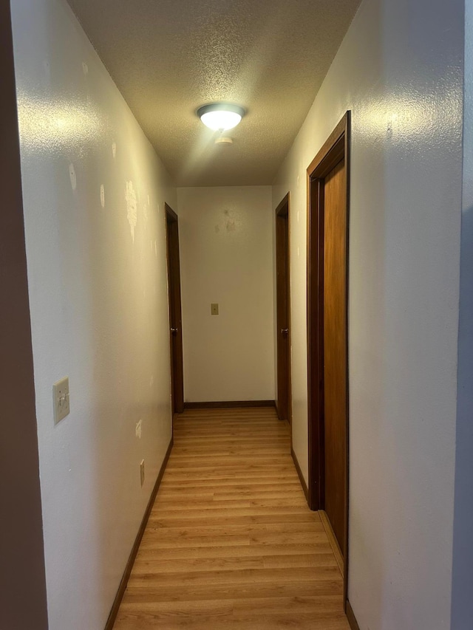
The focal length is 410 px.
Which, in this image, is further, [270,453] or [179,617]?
[270,453]

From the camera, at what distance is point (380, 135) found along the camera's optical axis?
1.22m

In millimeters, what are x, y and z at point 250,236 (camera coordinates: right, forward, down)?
(151, 4262, -822)

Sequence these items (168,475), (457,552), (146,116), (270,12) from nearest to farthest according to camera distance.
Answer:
(457,552) < (270,12) < (146,116) < (168,475)

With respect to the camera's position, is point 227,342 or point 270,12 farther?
point 227,342

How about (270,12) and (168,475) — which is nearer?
(270,12)

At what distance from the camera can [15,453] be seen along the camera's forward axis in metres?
1.03

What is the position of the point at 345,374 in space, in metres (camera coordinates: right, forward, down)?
(0.44, 1.64, 0.24)

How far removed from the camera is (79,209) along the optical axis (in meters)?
1.39

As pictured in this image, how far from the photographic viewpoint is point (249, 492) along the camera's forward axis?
2.69m

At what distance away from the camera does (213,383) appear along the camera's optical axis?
4.43 meters

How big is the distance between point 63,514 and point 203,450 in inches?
89.1

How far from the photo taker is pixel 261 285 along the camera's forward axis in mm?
4320

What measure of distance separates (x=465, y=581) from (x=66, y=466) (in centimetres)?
106

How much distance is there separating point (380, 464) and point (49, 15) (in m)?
1.67

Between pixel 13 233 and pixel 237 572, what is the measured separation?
6.01ft

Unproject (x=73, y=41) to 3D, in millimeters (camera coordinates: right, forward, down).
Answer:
(-550, 1372, -923)

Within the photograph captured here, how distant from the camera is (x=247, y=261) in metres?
4.28

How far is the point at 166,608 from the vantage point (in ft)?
5.78

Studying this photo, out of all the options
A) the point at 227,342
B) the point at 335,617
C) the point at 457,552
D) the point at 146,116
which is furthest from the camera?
the point at 227,342

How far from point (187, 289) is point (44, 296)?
10.6 feet

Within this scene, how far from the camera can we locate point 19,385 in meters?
1.02

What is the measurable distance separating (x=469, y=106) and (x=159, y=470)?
2704 mm
